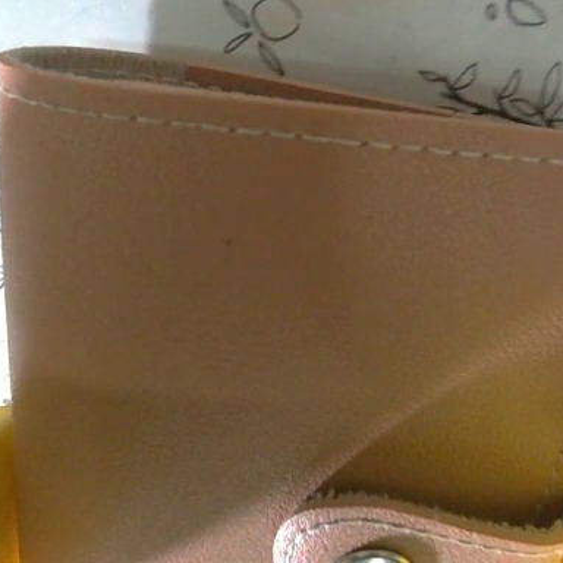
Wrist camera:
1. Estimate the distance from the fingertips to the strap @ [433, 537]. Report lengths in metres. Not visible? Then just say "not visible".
0.031
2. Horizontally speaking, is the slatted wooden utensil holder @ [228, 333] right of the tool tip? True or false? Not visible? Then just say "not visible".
not visible
